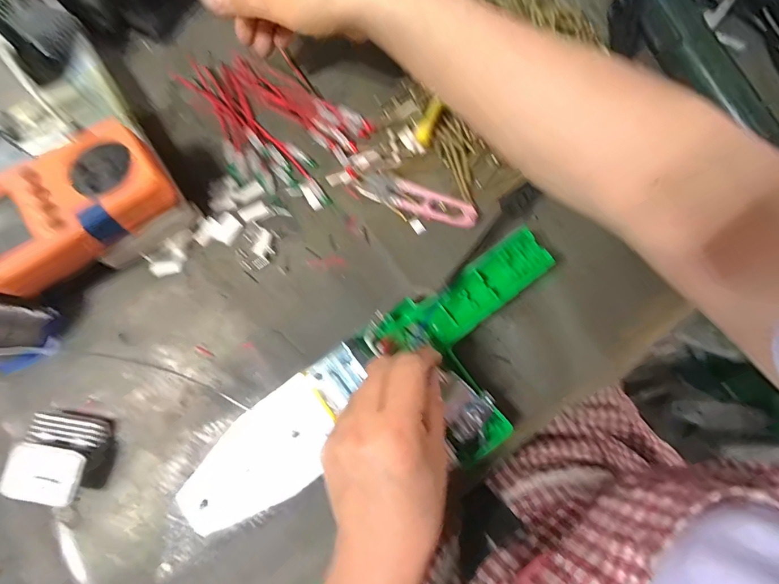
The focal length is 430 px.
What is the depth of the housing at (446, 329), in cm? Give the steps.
Edge pixels: (372, 352), (529, 229)
True size ≈ 14.2 cm
Size in pixels = √((529 - 372)² + (352 - 229)²) = 199 px
Depth = focal length × true size / size in pixels = 430 × 14.2 / 199 = 30.7 cm
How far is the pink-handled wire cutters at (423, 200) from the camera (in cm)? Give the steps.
Edge pixels: (361, 181), (477, 223)
True size ≈ 10.0 cm
Size in pixels = √((477 - 361)² + (223 - 181)²) = 123 px
Depth = focal length × true size / size in pixels = 430 × 10.0 / 123 = 35.0 cm
